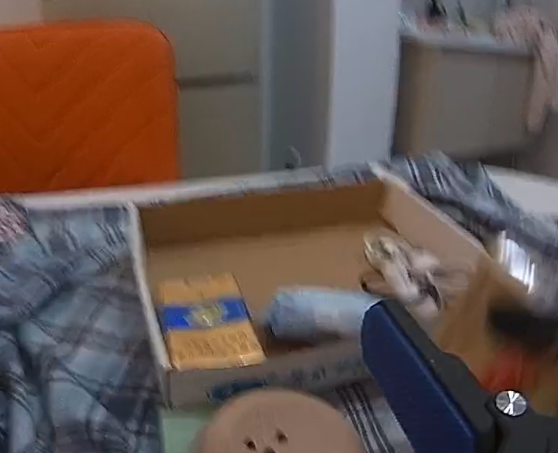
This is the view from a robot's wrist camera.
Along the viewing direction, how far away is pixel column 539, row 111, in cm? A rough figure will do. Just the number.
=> 167
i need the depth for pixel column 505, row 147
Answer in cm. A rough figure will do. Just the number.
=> 175
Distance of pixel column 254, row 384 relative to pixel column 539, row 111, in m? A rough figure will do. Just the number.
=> 1.87
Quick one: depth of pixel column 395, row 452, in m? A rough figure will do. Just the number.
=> 0.22
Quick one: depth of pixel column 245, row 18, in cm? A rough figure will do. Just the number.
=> 105
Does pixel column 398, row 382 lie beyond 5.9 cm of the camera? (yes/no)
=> Yes.
